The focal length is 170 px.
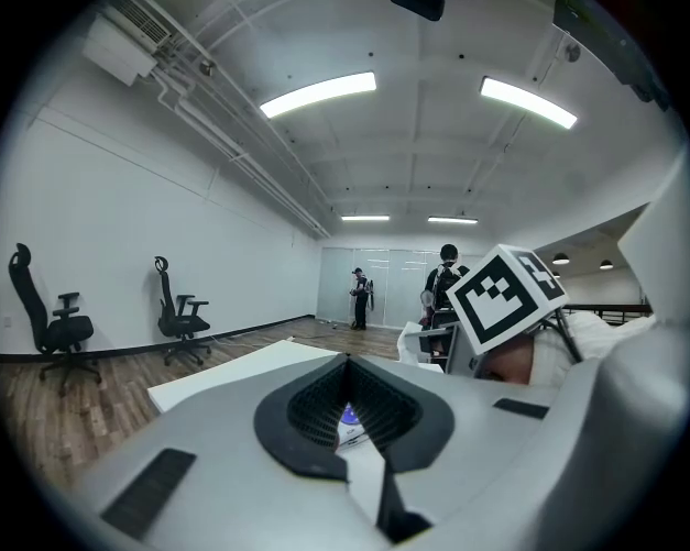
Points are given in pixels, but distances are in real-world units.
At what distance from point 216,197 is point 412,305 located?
494.1 centimetres

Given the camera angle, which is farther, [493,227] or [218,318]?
[493,227]

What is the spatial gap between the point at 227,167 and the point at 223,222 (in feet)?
3.041

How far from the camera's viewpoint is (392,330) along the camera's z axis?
4349 mm

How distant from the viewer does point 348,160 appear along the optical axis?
307.5 centimetres

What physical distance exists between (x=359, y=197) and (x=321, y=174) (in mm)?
1104

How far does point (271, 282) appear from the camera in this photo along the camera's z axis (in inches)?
132.88

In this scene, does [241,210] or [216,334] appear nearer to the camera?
[216,334]

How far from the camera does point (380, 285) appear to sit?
4702mm

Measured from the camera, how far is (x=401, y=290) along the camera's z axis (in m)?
4.527

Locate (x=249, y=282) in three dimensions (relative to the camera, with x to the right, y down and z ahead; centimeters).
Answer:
(-175.9, 12.2, 280.6)

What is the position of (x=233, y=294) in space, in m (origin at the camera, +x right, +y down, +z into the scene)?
(-1.868, 0.315, 2.482)

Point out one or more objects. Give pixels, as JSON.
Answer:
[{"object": "blue lid", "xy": [348, 414]}]

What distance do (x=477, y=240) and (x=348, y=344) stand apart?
4.626 metres

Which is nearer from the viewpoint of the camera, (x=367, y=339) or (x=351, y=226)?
(x=367, y=339)

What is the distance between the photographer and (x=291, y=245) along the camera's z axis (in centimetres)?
395.9

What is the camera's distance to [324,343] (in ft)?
9.303

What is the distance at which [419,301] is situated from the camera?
4.352 metres
